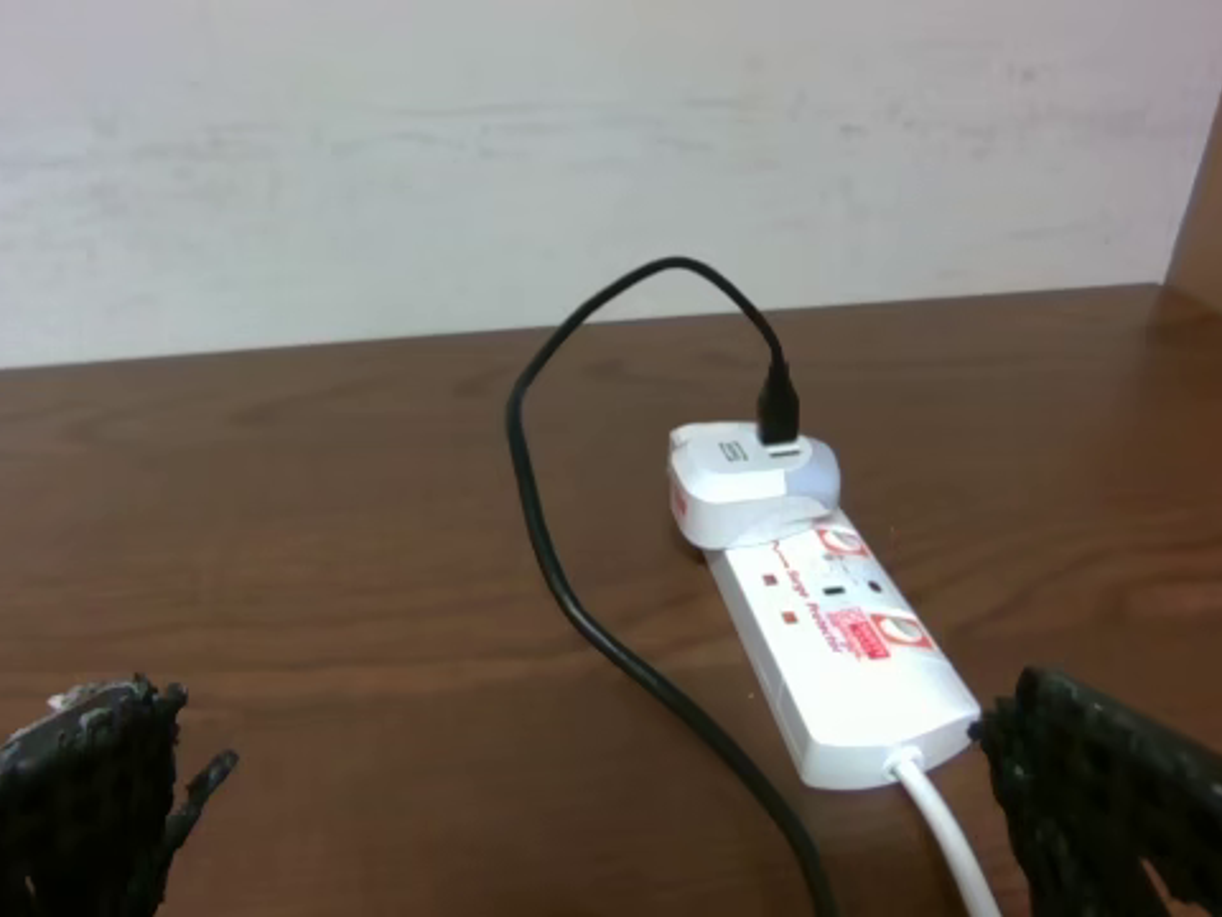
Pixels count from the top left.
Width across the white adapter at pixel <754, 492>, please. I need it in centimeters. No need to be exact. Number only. 5
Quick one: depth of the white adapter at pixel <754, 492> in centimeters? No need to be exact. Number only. 34
